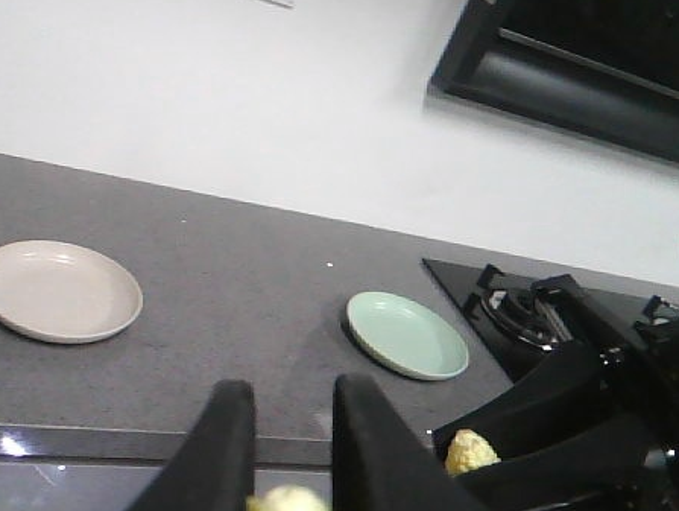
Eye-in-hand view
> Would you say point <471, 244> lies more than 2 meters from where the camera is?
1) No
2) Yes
1) No
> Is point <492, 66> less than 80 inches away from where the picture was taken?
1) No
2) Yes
2) Yes
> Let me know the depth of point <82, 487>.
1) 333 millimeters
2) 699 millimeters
2) 699 millimeters
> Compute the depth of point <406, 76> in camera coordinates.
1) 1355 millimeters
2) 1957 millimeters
1) 1355 millimeters
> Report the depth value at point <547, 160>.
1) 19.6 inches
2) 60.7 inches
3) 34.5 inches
2) 60.7 inches
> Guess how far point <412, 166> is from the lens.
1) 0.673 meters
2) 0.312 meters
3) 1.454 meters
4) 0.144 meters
3) 1.454 meters
